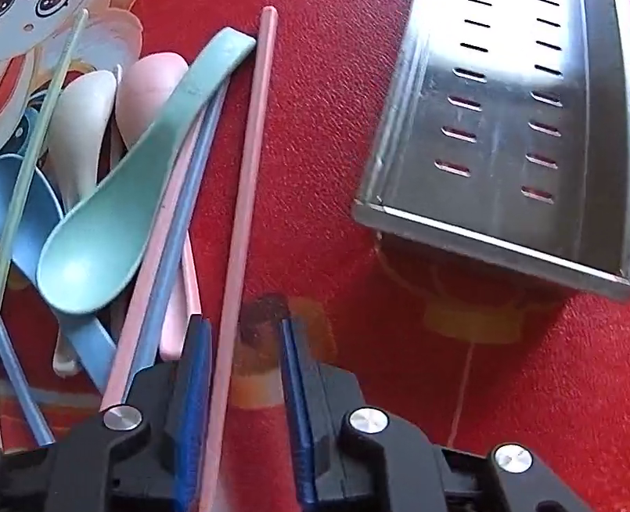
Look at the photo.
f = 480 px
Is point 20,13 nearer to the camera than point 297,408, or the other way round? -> point 297,408
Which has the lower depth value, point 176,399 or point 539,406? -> point 176,399
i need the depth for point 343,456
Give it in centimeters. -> 8.0
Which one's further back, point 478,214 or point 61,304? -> point 478,214
